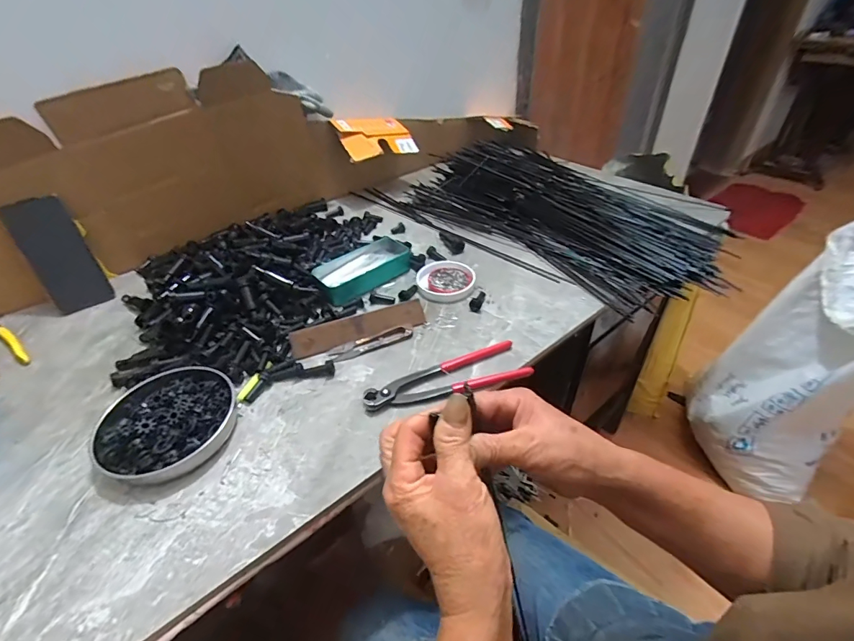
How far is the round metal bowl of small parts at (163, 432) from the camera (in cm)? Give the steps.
Edges: (93, 463), (235, 392)
True size across the line of sight ≈ 17.2 cm
Apparent size = √((235 - 93)² + (463 - 392)²) = 159 px
Focal length ≈ 420 px
Depth = focal length × true size / apparent size = 420 × 17.2 / 159 = 45.4 cm
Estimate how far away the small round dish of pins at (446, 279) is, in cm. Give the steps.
Edges: (416, 281), (476, 281)
True size across the line of sight ≈ 9.2 cm
Apparent size = 476 - 416 = 60 px
Depth = focal length × true size / apparent size = 420 × 9.2 / 60 = 64.4 cm
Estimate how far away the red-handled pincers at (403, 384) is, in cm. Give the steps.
Edges: (366, 410), (531, 368)
True size across the line of sight ≈ 20.0 cm
Apparent size = √((531 - 366)² + (410 - 368)²) = 170 px
Depth = focal length × true size / apparent size = 420 × 20.0 / 170 = 49.4 cm
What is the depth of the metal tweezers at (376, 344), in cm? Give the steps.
Edges: (330, 358), (412, 329)
True size across the line of sight ≈ 11.5 cm
Apparent size = √((412 - 330)² + (358 - 329)²) = 87 px
Depth = focal length × true size / apparent size = 420 × 11.5 / 87 = 55.5 cm
